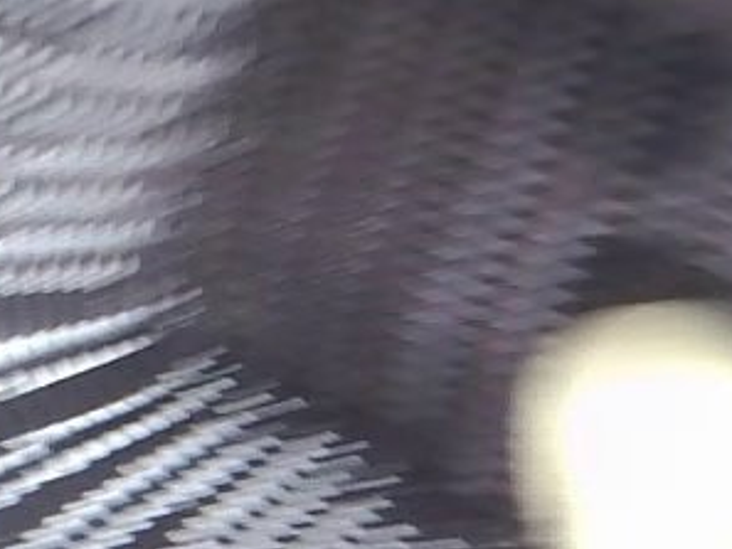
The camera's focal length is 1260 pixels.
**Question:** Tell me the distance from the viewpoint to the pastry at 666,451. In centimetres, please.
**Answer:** 25.3 centimetres

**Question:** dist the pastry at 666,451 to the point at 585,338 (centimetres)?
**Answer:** 2.9 centimetres

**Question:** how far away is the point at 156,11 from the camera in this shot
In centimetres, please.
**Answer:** 27.0 centimetres

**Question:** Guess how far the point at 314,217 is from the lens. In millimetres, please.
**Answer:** 285 millimetres

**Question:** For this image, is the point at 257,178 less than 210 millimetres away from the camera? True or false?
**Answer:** false

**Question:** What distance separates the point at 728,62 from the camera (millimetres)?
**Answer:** 242 millimetres

